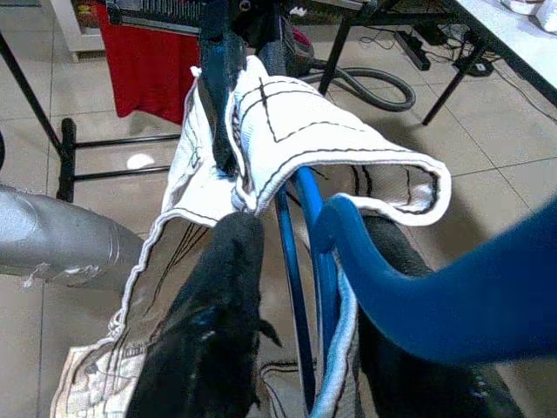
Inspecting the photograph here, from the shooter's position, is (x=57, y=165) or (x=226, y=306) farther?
(x=57, y=165)

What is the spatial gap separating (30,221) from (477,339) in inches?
16.52

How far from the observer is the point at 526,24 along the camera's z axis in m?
0.584

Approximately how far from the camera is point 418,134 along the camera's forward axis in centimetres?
132.3

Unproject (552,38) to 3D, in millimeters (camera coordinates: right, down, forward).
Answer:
(448, -271, 570)

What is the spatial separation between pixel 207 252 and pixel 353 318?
0.112 ft

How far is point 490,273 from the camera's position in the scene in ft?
0.214

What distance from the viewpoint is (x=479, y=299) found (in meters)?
0.065

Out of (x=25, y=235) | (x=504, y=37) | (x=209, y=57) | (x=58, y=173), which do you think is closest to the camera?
(x=209, y=57)

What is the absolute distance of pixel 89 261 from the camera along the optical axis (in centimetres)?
43.3

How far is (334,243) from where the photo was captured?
0.070 m

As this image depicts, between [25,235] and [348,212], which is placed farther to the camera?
[25,235]

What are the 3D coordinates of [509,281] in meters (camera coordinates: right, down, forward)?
(0.042, 0.014, 0.063)

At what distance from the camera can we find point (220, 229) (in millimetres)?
86

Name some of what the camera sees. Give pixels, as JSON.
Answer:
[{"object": "hanger", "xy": [434, 305]}]

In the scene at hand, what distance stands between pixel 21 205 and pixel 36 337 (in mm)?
662

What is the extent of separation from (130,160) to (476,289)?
1.198m

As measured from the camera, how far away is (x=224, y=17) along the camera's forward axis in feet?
0.529
